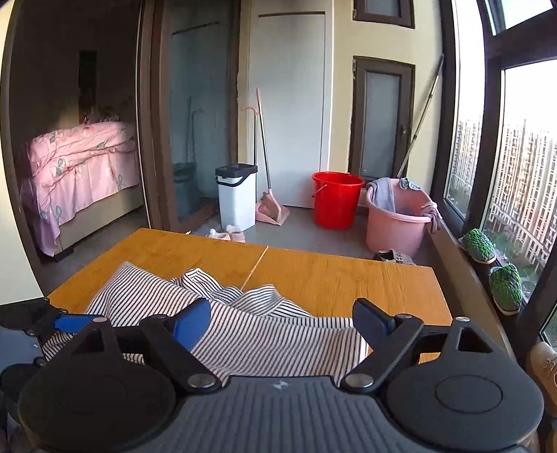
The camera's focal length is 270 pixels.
For the tabletop at column 349, row 279 and the striped garment at column 242, row 319, how much farther from the camera is the first?
(a) 34 cm
(b) 59 cm
(c) 20 cm
(d) 12 cm
(d) 12 cm
Work out which of the spot at pixel column 280, row 346 and the spot at pixel column 290, row 165 is closer to the camera.
(a) the spot at pixel column 280, row 346
(b) the spot at pixel column 290, row 165
(a) the spot at pixel column 280, row 346
How far does the spot at pixel column 290, row 165 sit from the spot at pixel column 422, row 293?
(a) 55 cm
(b) 170 cm
(c) 31 cm
(d) 97 cm
(b) 170 cm
Quick check: how far is the striped garment at column 242, row 319 from the tabletop at column 349, row 279?
(a) 8 cm
(b) 37 cm
(c) 17 cm
(c) 17 cm
Taking depth into account, what's the distance between the spot at pixel column 402, row 143 and the spot at pixel column 352, row 155?
(a) 38 cm
(b) 55 cm
(a) 38 cm
Depth of the spot at pixel column 352, row 155 from the viewer?
(a) 388 cm
(b) 1763 cm
(c) 182 cm
(d) 827 cm
(c) 182 cm
Find the depth of the spot at pixel column 342, row 89.
(a) 111 cm
(b) 164 cm
(c) 75 cm
(d) 51 cm
(b) 164 cm
